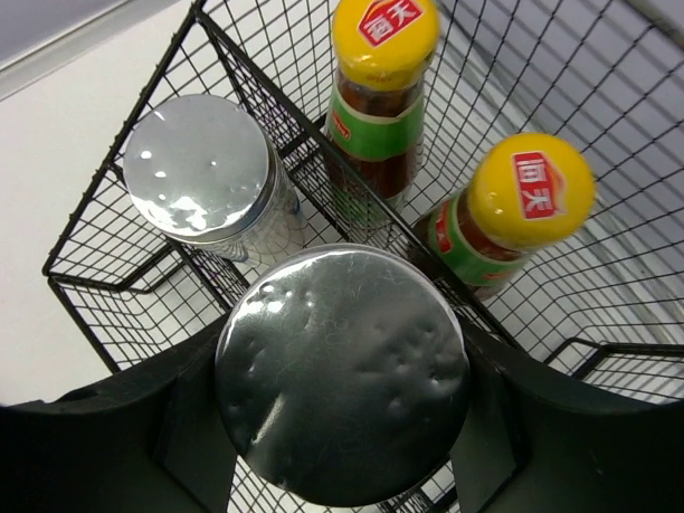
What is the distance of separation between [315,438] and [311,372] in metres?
0.014

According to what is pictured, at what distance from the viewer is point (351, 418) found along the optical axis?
9.5 centimetres

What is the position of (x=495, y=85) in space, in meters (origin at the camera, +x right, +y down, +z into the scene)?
(0.134, -0.150, 0.381)

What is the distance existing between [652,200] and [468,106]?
0.517ft

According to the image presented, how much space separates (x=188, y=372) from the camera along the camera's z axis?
89 mm

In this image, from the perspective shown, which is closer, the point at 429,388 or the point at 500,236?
the point at 429,388

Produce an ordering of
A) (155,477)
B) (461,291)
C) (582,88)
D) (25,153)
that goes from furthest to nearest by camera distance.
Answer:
(25,153) > (582,88) > (461,291) > (155,477)

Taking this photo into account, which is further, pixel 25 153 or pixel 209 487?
pixel 25 153

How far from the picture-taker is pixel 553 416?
61mm

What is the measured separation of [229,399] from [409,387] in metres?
0.040

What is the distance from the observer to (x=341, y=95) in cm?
15.8

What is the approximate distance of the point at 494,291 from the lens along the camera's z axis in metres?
0.189

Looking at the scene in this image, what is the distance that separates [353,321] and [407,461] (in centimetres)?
3.2

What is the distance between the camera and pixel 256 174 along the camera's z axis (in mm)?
165

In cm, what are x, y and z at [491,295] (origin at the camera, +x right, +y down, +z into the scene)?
(6.7, 1.7, 19.6)

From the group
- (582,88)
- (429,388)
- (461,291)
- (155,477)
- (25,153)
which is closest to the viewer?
(155,477)

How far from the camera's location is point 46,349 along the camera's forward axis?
34.3cm

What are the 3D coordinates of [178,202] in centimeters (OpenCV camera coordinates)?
(-6.1, -2.0, 16.4)

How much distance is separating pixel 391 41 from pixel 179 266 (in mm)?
271

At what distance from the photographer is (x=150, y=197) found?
0.541ft

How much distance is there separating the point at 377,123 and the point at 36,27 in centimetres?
40.4

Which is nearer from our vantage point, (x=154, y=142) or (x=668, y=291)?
(x=154, y=142)

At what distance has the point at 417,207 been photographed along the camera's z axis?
351 mm
